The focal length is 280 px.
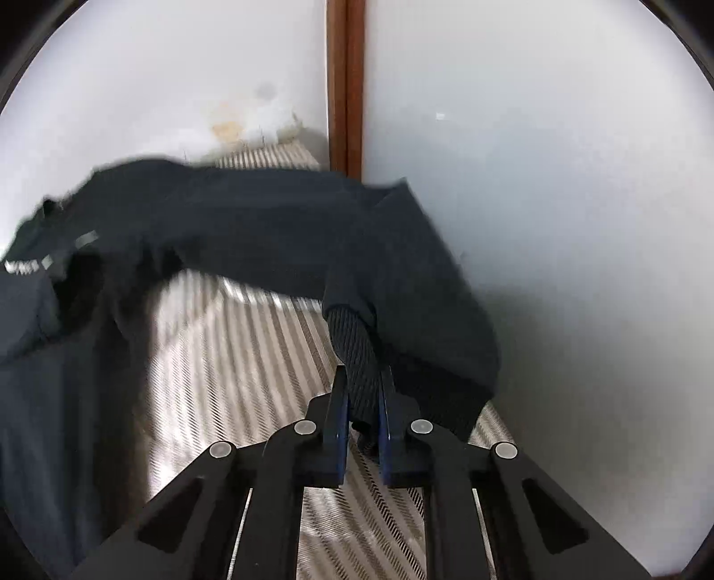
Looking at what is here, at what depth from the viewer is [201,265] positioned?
0.170m

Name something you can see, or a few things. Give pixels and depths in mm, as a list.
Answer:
- striped bed [250,370]: 133 mm
- black sweatshirt [250,223]: 182 mm

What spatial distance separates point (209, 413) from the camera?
11.5 centimetres

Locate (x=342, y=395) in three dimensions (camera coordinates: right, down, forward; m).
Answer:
(-0.007, 0.031, 0.090)

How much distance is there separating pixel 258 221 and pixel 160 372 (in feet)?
0.400

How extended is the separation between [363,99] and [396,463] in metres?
0.471

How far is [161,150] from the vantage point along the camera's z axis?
30.5cm

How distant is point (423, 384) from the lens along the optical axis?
115mm

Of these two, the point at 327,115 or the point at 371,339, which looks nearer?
the point at 371,339

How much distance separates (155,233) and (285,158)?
23.5cm

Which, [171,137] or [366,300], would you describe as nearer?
[366,300]

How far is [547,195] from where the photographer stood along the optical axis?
150 mm

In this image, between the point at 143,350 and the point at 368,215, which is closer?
the point at 143,350

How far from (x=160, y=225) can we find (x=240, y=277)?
0.310 ft

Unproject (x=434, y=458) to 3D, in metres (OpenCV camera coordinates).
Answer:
(0.017, 0.038, 0.058)

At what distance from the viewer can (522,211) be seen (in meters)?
0.176

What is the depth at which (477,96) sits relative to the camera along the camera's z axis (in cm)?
16.6

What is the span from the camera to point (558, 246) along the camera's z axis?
0.514ft
